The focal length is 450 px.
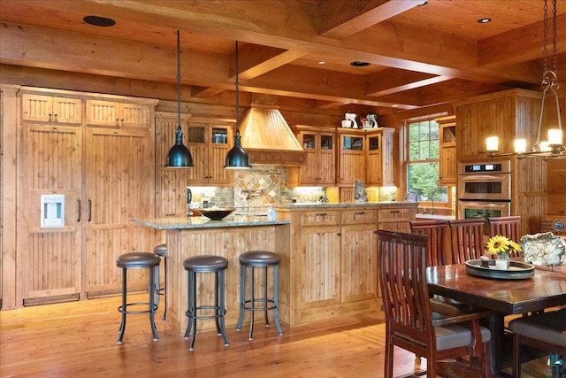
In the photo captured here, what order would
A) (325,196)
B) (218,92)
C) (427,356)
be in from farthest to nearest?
(325,196), (218,92), (427,356)

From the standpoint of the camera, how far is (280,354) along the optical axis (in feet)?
12.3

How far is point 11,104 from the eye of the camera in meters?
5.21

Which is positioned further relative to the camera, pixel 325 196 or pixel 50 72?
pixel 325 196

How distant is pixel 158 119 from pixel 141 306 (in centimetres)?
256

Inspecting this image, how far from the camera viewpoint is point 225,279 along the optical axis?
450cm

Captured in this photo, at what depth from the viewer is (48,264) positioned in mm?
5445

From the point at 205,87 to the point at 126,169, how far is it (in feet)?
5.35

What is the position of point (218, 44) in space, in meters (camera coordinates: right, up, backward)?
(-0.72, 1.63, -5.07)

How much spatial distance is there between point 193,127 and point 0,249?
2.96 m

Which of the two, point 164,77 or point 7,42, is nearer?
point 7,42

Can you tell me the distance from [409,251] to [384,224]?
94.7 inches

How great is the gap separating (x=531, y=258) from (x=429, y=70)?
7.72 ft

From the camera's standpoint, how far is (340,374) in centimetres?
335

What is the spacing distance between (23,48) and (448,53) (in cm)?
438

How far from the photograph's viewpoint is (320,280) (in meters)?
4.69

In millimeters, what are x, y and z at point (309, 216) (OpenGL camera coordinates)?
(277, -281, -4605)

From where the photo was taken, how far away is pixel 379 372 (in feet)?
11.1

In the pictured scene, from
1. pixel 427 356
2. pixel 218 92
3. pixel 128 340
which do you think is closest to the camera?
pixel 427 356

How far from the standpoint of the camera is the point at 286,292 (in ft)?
15.0

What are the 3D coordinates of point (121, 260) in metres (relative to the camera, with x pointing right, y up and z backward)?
(-1.43, -0.64, -3.99)

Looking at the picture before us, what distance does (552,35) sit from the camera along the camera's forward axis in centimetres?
430

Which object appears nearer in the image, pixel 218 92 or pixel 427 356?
pixel 427 356
